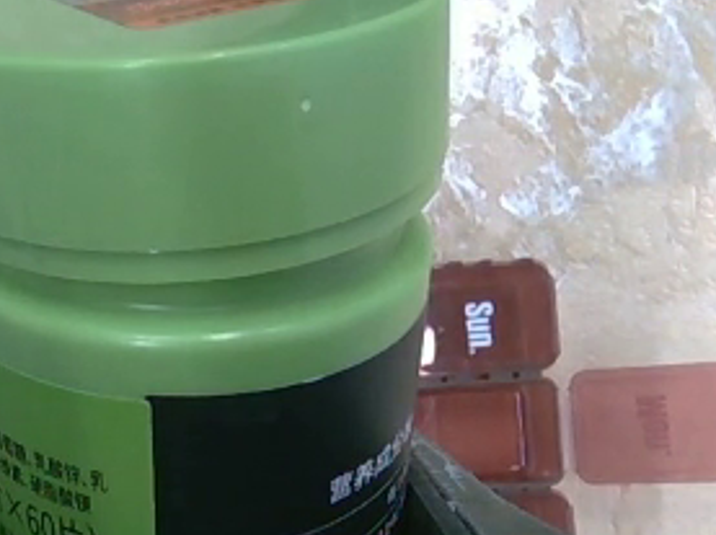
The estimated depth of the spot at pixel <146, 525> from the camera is 90 mm.
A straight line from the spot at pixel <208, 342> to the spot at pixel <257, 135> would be 18 mm long.
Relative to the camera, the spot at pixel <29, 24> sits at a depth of 82 mm.
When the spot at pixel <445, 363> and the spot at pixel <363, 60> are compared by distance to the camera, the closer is the spot at pixel <363, 60>.
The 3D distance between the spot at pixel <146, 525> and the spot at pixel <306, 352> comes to 22 mm.
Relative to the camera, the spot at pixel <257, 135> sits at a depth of 76 mm.
